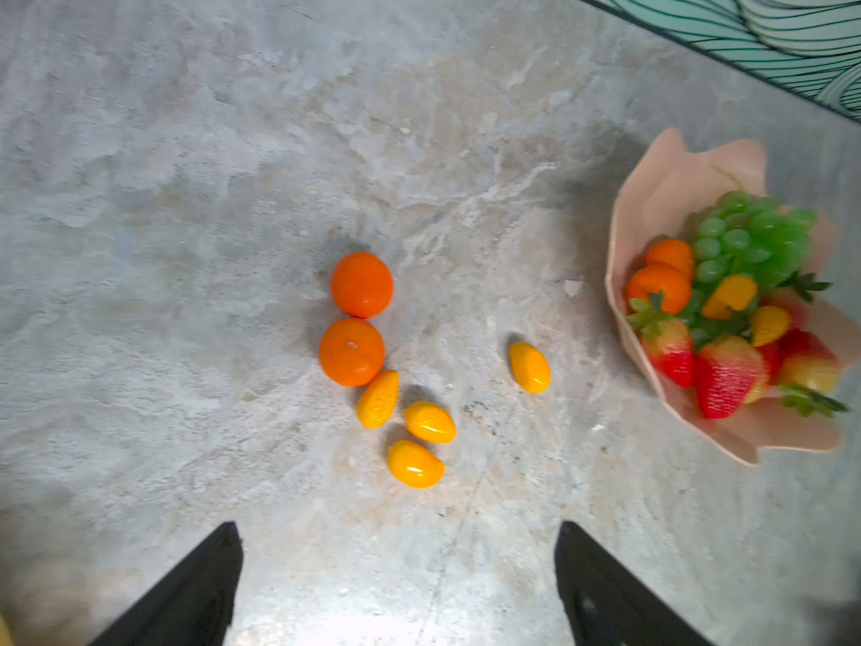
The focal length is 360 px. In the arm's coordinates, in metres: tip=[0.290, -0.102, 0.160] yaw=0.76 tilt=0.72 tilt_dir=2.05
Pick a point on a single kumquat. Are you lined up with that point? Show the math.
Single kumquat: at (530, 367)
Where the gripper would land if lowered vertically: (338, 468)
Offset right in the image ≈ 0.136 m
Offset up in the image ≈ 0.064 m
Image right, in the arm's axes = (cos(yaw), sin(yaw)) = (cos(0.76), sin(0.76)) = (0.725, 0.689)
Image up, in the arm's axes = (-sin(yaw), cos(yaw)) = (-0.689, 0.725)
Move = offset right × image right + offset up × image up = 0.136 × (0.725, 0.689) + 0.064 × (-0.689, 0.725) = (0.055, 0.140) m
Goal = tip + move = (0.290, -0.102) + (0.055, 0.140) = (0.345, 0.038) m
Length of the move = √(0.055² + 0.140²) = 0.150 m
Lined up (within 0.02 m)? 0.150 ≥ 0.02, so no
